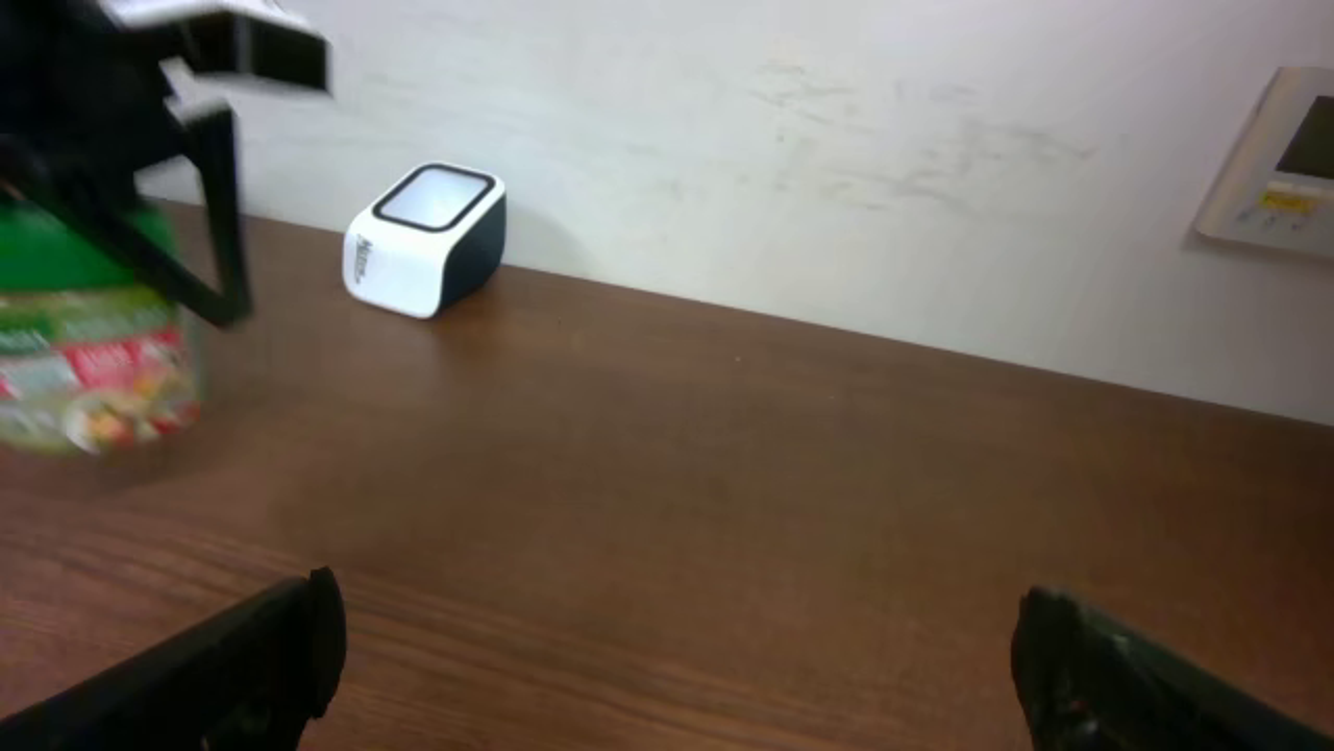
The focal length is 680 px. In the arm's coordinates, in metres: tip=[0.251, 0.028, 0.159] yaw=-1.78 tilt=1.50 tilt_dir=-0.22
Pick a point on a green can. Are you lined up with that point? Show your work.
Green can: pixel (99, 376)
Going straight down, the gripper lands: below the picture
Offset right in the picture ≈ -0.206 m
Offset up in the picture ≈ 0.153 m
Picture right, in the arm's axes = (cos(yaw), sin(yaw)) = (cos(-1.78), sin(-1.78)) = (-0.208, -0.978)
Picture up, in the arm's axes = (-sin(yaw), cos(yaw)) = (0.978, -0.208)
Move = offset right × picture right + offset up × picture up = -0.206 × (-0.208, -0.978) + 0.153 × (0.978, -0.208) = (0.192, 0.170) m
Target = tip + move = (0.251, 0.028) + (0.192, 0.170) = (0.443, 0.198) m
Length of the move = √(0.192² + 0.170²) = 0.256 m
Lined up (within 0.02 m)? 0.256 ≥ 0.02, so no
